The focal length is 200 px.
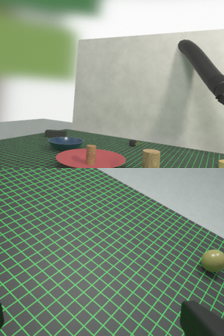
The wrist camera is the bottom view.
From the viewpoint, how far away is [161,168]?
216.6cm

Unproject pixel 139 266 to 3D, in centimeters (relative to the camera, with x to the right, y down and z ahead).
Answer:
(4.7, 2.5, 34.2)

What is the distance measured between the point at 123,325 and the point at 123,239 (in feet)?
0.56

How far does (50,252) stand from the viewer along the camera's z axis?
32.9cm

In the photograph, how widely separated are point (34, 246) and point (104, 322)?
0.17 metres

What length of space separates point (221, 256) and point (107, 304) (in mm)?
211

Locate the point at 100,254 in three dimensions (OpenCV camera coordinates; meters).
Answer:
(-0.020, 0.004, 0.347)

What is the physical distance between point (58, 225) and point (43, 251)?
0.237ft

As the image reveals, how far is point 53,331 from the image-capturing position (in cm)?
24.6

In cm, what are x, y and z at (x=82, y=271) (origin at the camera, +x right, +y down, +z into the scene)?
(-4.7, 3.2, 31.4)

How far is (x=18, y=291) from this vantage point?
273 mm

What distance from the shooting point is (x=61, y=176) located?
504 mm

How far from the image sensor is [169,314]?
0.949 ft

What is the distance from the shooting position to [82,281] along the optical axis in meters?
0.30

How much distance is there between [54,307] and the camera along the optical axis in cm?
26.7

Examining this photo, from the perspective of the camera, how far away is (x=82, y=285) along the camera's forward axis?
29.8 cm
